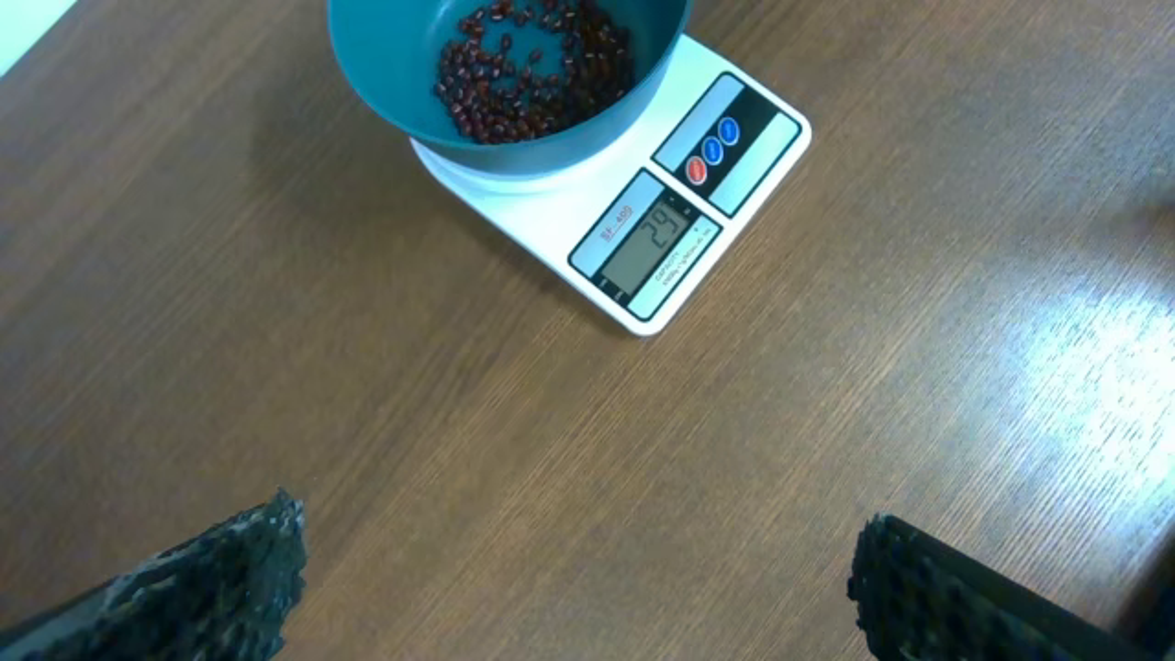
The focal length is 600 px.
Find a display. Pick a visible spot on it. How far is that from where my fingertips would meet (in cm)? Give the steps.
Where the fingertips would meet: pixel (582, 542), depth ≈ 9.5 cm
Display: pixel (663, 226), depth ≈ 32.1 cm
Forward = object depth − fingertip depth = 32.1 − 9.5 = 22.6 cm
Right of the fingertips ≈ 4.1 cm
Down from the fingertips ≈ -9.0 cm
Distance = √(forward² + right² + down²) = √(22.6² + 4.1² + (-9.0)²) = 24.7 cm
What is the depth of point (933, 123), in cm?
33.4
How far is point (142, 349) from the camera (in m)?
0.364
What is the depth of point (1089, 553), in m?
0.281
